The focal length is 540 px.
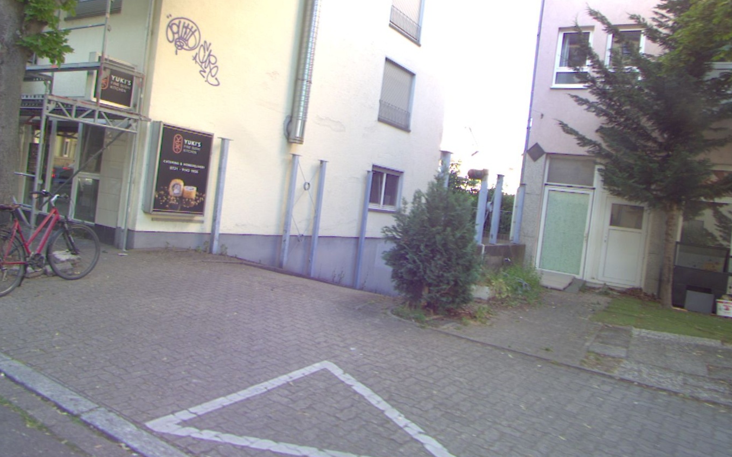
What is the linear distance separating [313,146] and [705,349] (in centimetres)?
936

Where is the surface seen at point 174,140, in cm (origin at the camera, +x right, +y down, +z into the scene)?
(-351, -155, 973)

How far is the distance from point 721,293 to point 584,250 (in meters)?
3.02

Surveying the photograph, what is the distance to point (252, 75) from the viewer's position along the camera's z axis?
11474 mm

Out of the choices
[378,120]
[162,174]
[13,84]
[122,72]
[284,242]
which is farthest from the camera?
[378,120]

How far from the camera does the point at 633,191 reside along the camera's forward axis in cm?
1019

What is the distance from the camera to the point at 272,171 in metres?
12.4

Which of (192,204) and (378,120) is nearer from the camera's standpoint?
(192,204)

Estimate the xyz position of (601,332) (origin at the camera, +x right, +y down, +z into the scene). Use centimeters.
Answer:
(336, 143, 770)

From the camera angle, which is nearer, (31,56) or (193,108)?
(31,56)

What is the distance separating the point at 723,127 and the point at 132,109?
1162 cm

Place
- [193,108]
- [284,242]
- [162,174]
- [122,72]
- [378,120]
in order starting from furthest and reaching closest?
[378,120] > [284,242] > [193,108] > [162,174] > [122,72]

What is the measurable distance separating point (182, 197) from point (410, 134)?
9.26 metres

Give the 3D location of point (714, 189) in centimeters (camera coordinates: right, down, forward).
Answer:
(668, -72, 1027)

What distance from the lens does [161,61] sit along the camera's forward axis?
9.64 meters

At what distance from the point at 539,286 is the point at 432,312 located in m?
4.83

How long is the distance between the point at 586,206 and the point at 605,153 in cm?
296

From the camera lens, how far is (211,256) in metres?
10.3

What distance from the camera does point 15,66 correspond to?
678 cm

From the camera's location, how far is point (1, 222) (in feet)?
19.1

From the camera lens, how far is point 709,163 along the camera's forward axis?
10.9 meters

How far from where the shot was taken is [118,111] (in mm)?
8658

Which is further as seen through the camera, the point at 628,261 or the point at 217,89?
the point at 628,261
